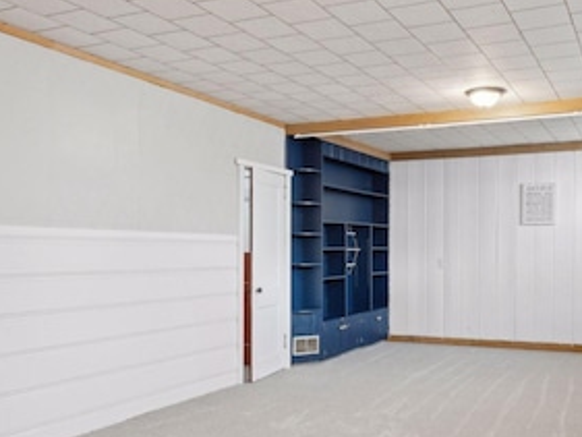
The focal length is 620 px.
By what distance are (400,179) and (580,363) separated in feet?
11.8

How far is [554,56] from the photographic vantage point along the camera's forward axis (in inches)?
170

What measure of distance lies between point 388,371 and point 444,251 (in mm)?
2598

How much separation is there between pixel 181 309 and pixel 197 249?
1.81ft

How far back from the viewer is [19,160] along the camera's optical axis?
4.30 meters

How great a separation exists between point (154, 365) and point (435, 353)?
3754 millimetres

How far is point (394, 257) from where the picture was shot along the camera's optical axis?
8801 mm

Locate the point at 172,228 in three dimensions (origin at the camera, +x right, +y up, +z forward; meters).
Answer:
(-0.94, -0.10, 5.43)

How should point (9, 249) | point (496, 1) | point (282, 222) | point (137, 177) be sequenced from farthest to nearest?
point (282, 222)
point (137, 177)
point (9, 249)
point (496, 1)

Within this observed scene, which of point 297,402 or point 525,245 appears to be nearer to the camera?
point 297,402

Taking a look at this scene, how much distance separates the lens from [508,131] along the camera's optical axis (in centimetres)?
704

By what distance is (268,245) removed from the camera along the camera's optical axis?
21.4 feet

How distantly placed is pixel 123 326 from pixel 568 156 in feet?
18.8

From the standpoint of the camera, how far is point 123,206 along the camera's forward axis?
4.98 meters

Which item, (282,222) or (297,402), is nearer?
(297,402)

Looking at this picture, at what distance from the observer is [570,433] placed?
13.0ft

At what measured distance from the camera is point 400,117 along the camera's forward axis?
6.42 m

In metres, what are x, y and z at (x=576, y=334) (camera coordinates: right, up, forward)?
(3.66, -1.48, 7.34)

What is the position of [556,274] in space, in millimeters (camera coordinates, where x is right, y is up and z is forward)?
(3463, -727, 7560)

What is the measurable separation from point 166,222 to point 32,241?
4.05 feet

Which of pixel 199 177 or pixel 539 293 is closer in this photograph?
pixel 199 177

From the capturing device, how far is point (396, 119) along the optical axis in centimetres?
645

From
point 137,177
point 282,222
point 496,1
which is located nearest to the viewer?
point 496,1
